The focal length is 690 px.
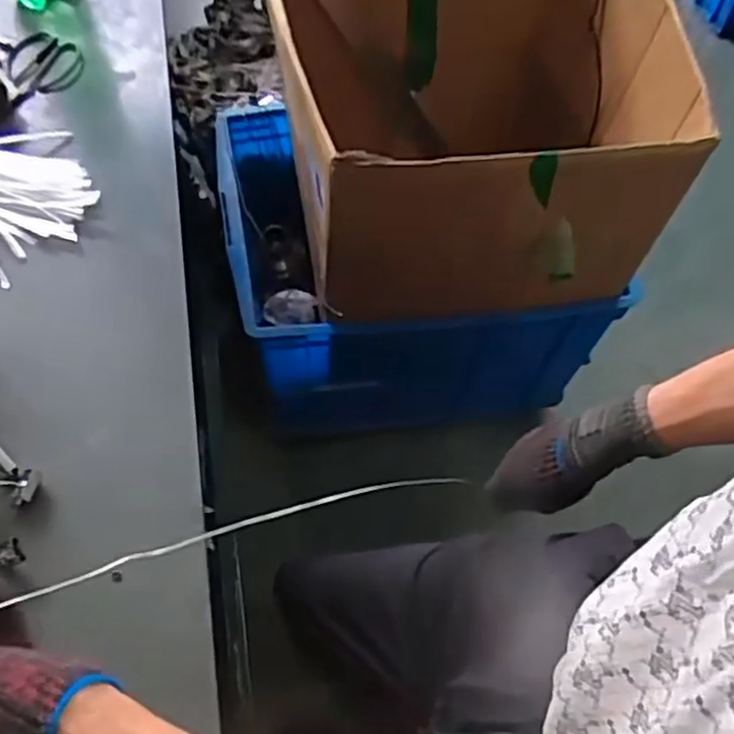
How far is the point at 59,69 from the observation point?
0.926 m

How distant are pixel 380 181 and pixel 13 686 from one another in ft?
2.166

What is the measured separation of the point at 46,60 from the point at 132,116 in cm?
12.7

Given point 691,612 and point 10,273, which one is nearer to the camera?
point 691,612

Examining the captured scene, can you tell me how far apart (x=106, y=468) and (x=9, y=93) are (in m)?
0.498

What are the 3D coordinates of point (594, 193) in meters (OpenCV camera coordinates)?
(0.260, -0.188, 0.862)

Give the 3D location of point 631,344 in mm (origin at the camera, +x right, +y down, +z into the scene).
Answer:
(583, -31, 1595)

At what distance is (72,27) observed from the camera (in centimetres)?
94.8

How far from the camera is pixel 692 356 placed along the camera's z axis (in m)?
1.591

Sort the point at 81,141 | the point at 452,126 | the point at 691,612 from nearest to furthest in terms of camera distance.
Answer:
the point at 691,612, the point at 81,141, the point at 452,126

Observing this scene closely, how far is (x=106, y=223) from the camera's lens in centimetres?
81.5

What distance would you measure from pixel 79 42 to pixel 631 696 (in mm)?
966

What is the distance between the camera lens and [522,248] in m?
0.939

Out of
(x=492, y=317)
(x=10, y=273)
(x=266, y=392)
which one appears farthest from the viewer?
(x=266, y=392)

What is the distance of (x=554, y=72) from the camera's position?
1.208m

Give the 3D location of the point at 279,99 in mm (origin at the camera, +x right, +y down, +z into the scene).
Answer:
(-166, -471, 1374)

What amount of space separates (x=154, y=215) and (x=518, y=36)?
2.100 ft

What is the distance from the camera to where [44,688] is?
359mm

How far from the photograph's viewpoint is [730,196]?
1642 mm

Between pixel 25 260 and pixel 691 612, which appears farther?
pixel 25 260

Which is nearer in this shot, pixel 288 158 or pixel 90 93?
pixel 90 93

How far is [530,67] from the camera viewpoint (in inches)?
47.22

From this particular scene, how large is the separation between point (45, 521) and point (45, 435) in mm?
95
